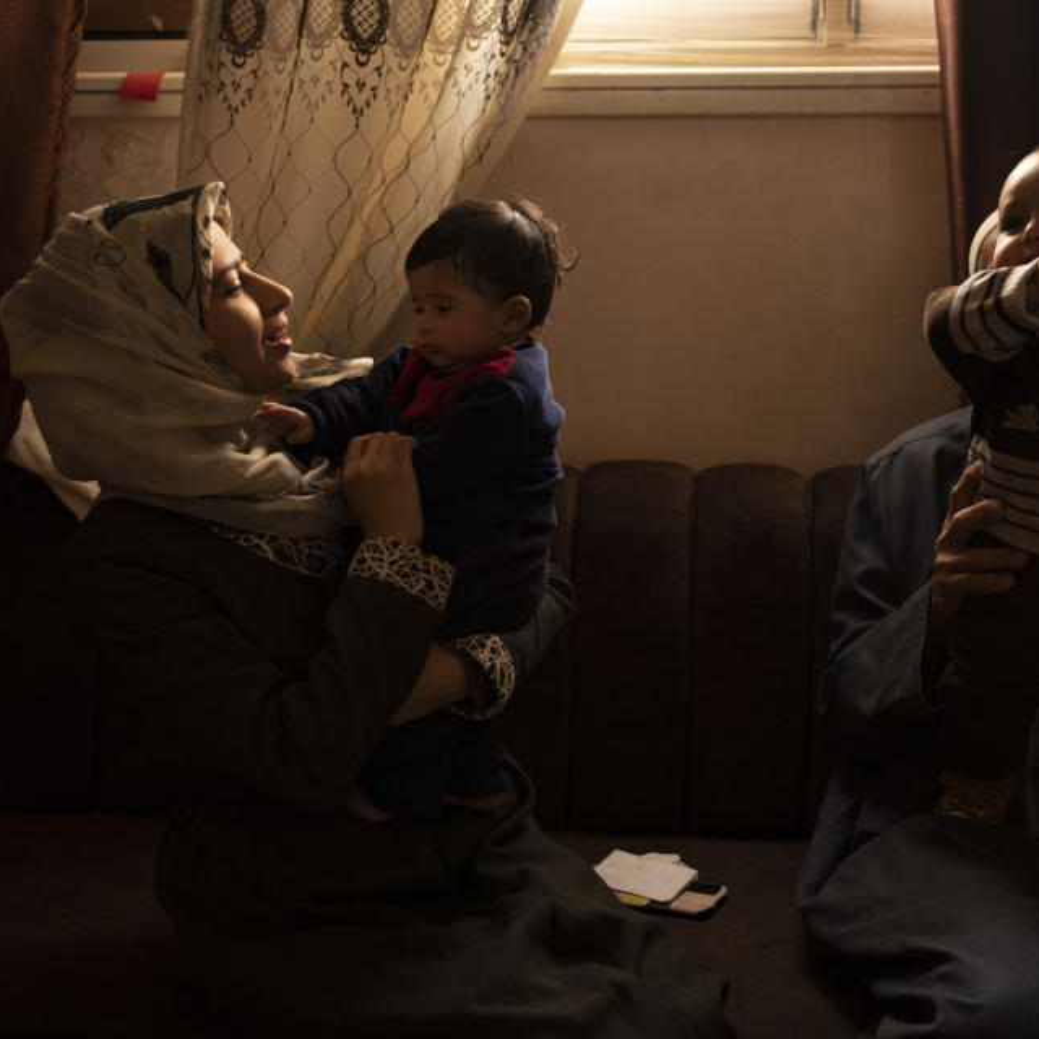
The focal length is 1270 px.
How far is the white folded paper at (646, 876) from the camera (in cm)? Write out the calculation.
Edges: (594, 870), (697, 878)
Real span ≈ 14.3 cm
Span in the image = √((697 − 594)² + (878 − 870)²) = 103 px
Distance = focal length × real span ÷ span in the image = 1270 × 14.3 ÷ 103 = 176.3 cm
